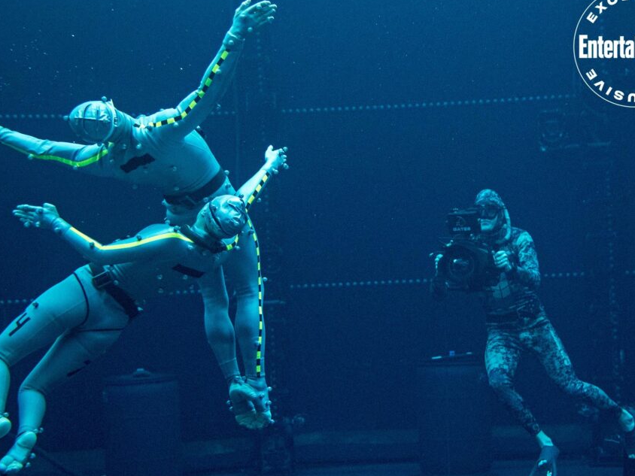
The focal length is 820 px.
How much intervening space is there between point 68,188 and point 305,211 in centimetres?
169

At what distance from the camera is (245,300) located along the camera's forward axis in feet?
12.3

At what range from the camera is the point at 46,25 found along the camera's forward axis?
571 centimetres

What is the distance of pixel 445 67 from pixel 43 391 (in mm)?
3738

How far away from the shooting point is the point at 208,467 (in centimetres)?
584

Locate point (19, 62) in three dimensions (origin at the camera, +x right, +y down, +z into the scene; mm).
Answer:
(-2079, -1222, 5697)

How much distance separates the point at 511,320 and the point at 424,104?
1722 millimetres

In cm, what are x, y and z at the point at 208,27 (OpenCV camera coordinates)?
(-77, -150, 582)

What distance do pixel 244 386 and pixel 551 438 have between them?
318 centimetres

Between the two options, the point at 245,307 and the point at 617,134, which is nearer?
the point at 245,307

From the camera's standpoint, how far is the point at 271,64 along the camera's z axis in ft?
19.0

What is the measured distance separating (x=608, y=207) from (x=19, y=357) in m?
4.04

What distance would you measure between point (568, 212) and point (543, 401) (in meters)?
1.38

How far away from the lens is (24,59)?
5701 mm

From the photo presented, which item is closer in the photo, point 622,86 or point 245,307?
point 245,307

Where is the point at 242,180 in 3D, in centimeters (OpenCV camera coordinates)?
(-54, -42, 587)

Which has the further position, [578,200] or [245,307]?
[578,200]

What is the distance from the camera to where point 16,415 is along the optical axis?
580cm

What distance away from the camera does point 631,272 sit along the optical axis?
5829 millimetres

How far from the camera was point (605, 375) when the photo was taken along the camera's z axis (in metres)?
5.65

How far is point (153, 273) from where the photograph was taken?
347 cm
